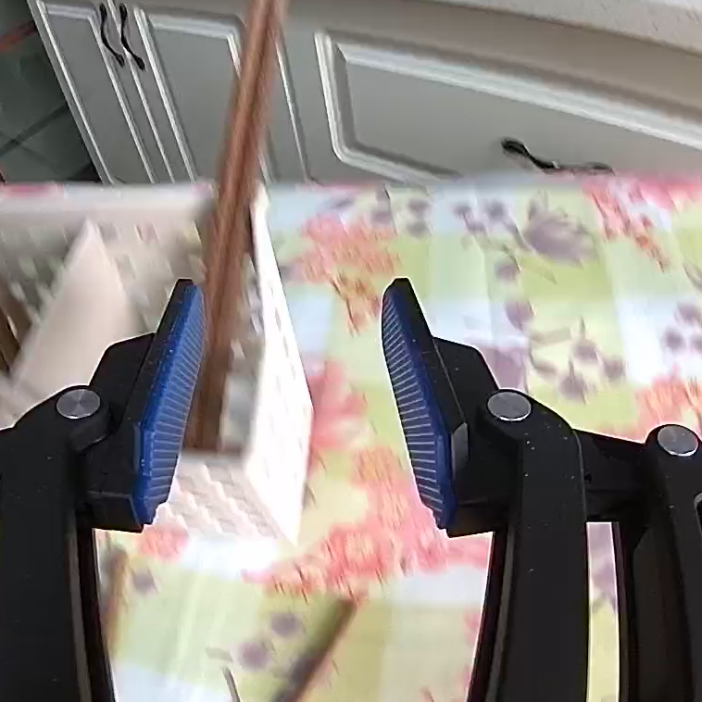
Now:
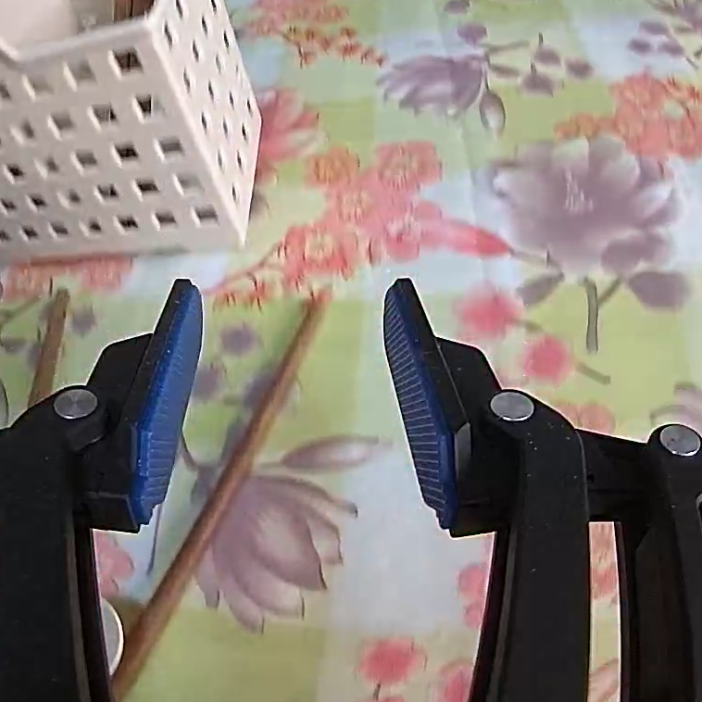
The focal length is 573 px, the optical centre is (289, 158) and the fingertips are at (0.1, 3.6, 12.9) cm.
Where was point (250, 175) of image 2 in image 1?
[302, 460]
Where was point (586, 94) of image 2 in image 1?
[615, 401]
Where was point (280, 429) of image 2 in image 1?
[318, 696]
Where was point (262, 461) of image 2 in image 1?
out of view
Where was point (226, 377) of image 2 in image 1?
[274, 654]
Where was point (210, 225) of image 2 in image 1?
[263, 510]
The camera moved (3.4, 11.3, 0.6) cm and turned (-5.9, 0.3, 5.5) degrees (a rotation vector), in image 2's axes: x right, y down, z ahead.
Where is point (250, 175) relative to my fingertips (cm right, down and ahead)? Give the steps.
Match in image 1: (302, 460)
Lens distortion: too large to triangulate
Estimated depth ≈ 24.2 cm
Right of the camera = (x − centre x) × depth / focal length = (250 − 289) × 24.2 / 573 = -1.6 cm
Down from the camera = (y − centre y) × depth / focal length = (175 − 158) × 24.2 / 573 = 0.7 cm
Offset = (right, down, depth) − fingertips = (-1.6, 0.7, 24.2) − (0.1, 3.6, 12.9) = (-1.7, -2.9, 11.3) cm
Between the fingers? no
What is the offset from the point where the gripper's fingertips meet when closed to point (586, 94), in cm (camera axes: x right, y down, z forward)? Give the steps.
Match in image 1: (615, 401)
Lens distortion: too large to triangulate
Estimated depth ≈ 24.6 cm
Right of the camera ≈ 14.2 cm
Down from the camera ≈ -3.1 cm
Offset = (right, down, depth) − fingertips = (14.2, -3.1, 24.6) − (0.1, 3.6, 12.9) = (14.1, -6.7, 11.7) cm
Between the fingers? no
